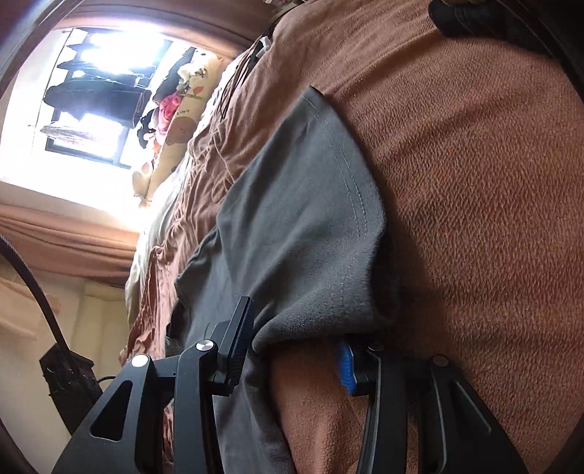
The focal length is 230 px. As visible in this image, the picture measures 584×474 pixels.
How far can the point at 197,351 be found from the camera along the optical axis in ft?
0.255

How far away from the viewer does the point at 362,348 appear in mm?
86

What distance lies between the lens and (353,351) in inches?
3.36

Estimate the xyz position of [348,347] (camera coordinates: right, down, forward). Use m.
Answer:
(0.024, 0.042, 0.089)

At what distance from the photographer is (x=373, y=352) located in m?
0.082

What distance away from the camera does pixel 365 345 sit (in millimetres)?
88

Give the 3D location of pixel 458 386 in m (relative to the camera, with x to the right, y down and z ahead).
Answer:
(0.060, 0.050, 0.054)

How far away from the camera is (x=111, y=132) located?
5.210ft

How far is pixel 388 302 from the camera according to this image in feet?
0.312

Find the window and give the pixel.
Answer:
(100, 129)

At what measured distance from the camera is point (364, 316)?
89mm
